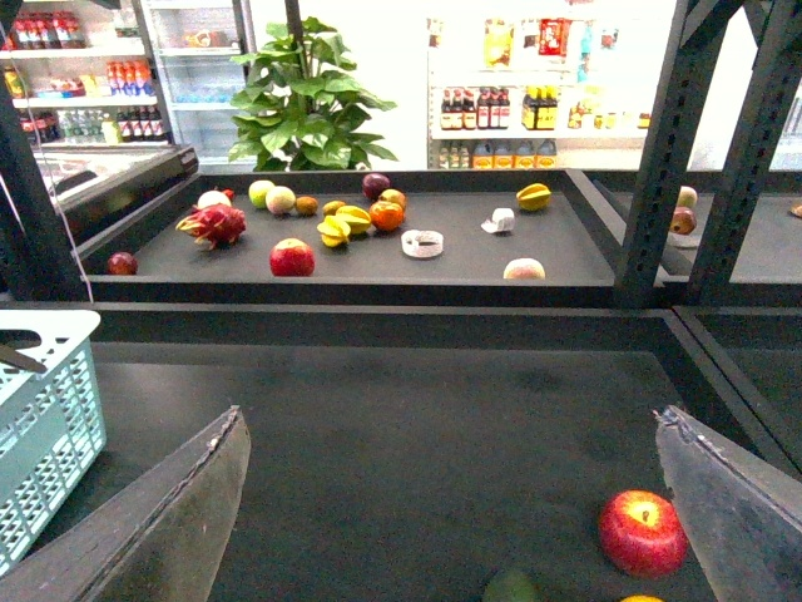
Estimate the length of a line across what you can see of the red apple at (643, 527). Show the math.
True size ≈ 8.1 cm
Edge pixels: (643, 491), (643, 576)
Size in the image = 576 - 491 = 85 px
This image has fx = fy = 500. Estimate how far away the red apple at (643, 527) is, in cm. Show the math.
Distance = focal length * true size / size in the image = 500 * 8.1 / 85 = 47.6 cm
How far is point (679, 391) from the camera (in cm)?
73.4
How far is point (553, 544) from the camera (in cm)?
53.6
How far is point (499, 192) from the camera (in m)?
1.565
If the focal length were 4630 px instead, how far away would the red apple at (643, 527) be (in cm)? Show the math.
Distance = focal length * true size / size in the image = 4630 * 8.1 / 85 = 441.2 cm
